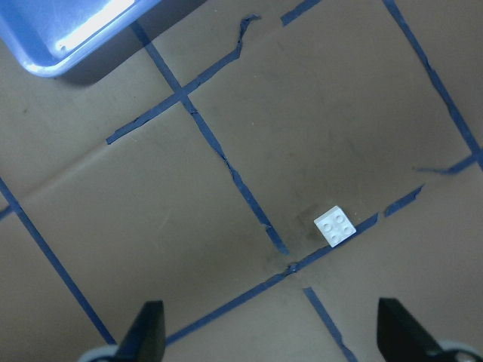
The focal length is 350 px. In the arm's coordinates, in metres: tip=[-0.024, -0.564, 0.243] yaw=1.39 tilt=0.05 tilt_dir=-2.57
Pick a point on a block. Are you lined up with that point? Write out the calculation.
Block: pixel (336, 225)
Spot straight below the gripper: (261, 219)
Gap right in the picture ≈ 0.081 m
Gap up in the picture ≈ -0.004 m
Picture right, in the arm's axes = (cos(yaw), sin(yaw)) = (cos(1.39), sin(1.39)) = (0.180, 0.984)
Picture up, in the arm's axes = (-sin(yaw), cos(yaw)) = (-0.984, 0.180)
Move = gap right × picture right + gap up × picture up = 0.081 × (0.180, 0.984) + (-0.004) × (-0.984, 0.180) = (0.019, 0.079) m
New position = tip + move = (-0.024, -0.564) + (0.019, 0.079) = (-0.005, -0.485) m
Distance to move = √(0.019² + 0.079²) = 0.081 m
Lined up (within 0.02 m)? 0.081 ≥ 0.02, so no
